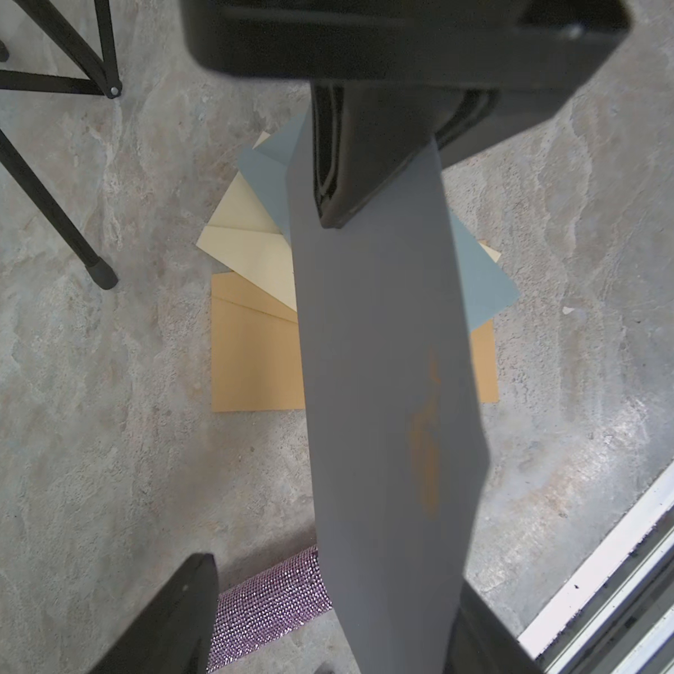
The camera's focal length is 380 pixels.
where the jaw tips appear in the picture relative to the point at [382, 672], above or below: Above.
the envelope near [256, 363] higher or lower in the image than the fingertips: Higher.
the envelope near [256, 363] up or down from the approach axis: Down.
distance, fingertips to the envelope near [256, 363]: 21.2cm.
